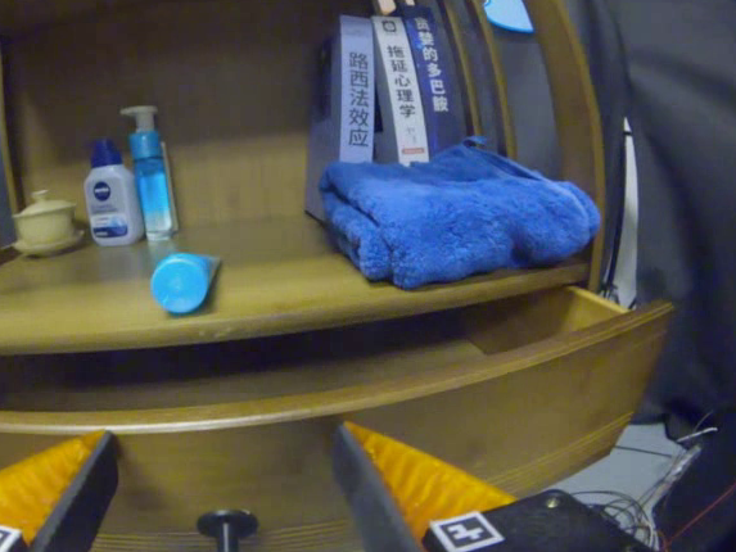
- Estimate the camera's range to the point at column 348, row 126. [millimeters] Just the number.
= 387
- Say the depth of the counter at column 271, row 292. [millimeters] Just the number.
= 248
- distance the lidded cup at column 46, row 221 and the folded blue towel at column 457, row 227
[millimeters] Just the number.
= 425
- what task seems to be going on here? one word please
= tidying
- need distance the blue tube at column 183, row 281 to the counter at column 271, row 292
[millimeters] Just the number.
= 58
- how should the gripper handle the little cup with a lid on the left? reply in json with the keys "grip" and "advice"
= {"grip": "gentle", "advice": "keep it upright and move slowly, since the lid is loose and it could chip or break"}
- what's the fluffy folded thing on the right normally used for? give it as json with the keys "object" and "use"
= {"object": "blue towel", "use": "drying off or wiping things"}
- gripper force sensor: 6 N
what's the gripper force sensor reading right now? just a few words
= it reads 6 N
